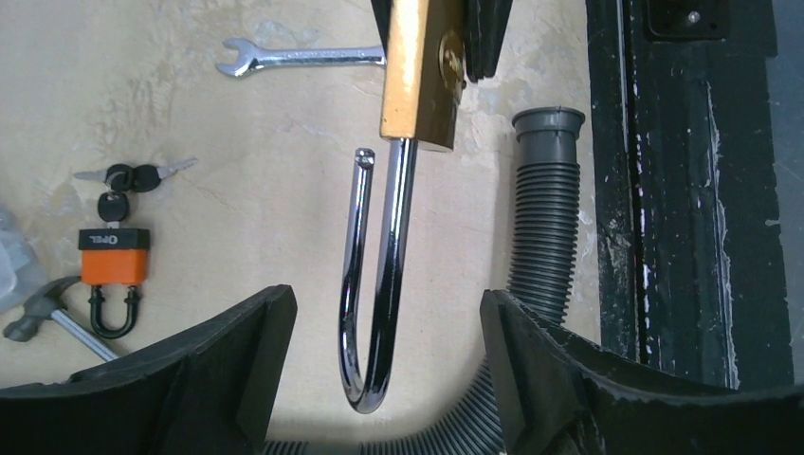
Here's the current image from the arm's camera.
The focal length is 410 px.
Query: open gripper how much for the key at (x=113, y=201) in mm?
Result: Around 25 mm
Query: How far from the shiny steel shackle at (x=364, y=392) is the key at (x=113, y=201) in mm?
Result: Around 304 mm
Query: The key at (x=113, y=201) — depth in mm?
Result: Around 315 mm
